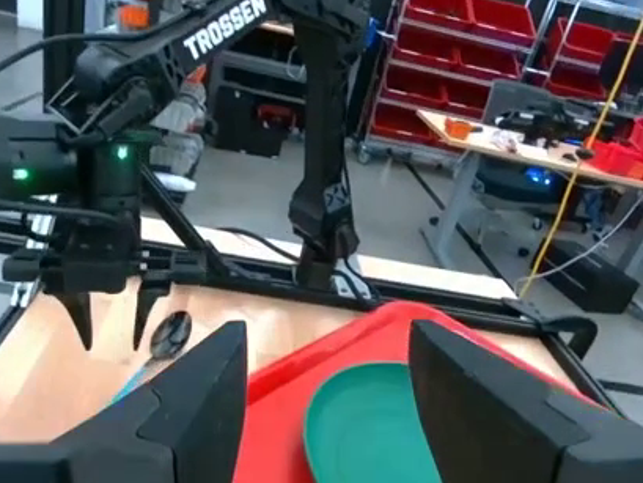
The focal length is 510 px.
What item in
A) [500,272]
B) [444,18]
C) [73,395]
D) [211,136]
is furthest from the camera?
[444,18]

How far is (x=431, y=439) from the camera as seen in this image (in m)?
0.095

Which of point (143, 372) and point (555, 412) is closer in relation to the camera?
point (555, 412)

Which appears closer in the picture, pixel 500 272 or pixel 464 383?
pixel 464 383

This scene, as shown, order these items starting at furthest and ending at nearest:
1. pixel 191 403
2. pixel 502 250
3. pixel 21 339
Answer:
pixel 502 250
pixel 21 339
pixel 191 403

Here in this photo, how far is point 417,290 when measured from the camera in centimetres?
79.6

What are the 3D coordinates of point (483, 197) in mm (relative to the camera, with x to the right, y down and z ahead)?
(1009, -274, 3296)

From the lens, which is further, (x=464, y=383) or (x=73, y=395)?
(x=73, y=395)

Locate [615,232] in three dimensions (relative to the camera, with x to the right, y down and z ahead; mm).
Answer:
(1805, -55, 3285)

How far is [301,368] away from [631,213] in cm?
320.0

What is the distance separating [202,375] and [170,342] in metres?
0.505

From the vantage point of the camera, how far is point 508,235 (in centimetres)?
364.0

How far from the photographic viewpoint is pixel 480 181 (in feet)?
10.669

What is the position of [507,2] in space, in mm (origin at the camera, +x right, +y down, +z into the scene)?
(1481, -1923, 4248)

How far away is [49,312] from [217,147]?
11.228ft

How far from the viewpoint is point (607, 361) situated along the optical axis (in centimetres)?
250.4

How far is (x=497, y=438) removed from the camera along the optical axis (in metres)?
0.072

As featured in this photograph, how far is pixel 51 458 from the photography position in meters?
0.032

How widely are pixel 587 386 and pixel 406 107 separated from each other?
154.71 inches

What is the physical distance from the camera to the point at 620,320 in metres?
2.929

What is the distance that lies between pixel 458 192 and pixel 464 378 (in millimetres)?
3026

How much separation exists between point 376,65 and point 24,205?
4.169 metres

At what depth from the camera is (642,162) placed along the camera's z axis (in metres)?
2.619
